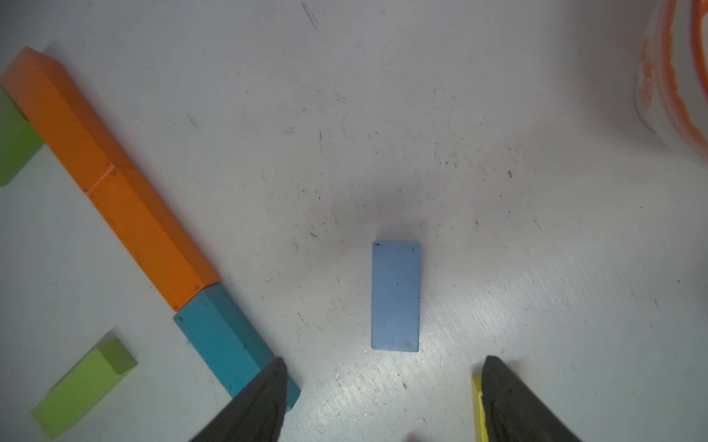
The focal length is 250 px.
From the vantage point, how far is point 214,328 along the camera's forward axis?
0.515 feet

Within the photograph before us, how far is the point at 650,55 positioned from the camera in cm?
10.4

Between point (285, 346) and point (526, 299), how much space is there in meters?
0.154

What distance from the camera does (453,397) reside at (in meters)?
0.155

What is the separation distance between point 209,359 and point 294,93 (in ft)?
0.549

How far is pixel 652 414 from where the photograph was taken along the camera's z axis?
14.4 centimetres

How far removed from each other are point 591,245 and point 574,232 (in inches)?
0.46

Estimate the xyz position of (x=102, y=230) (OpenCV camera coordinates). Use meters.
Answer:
(-0.187, 0.002, 0.176)

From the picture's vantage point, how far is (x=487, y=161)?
0.484ft

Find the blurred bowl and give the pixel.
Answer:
[674, 76]

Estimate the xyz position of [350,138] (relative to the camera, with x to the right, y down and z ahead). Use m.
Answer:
(-0.009, -0.052, 0.155)

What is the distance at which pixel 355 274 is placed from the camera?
0.158m

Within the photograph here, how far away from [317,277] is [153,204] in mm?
119

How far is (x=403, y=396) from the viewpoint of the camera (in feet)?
0.520

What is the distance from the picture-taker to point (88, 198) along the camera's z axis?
0.529 ft
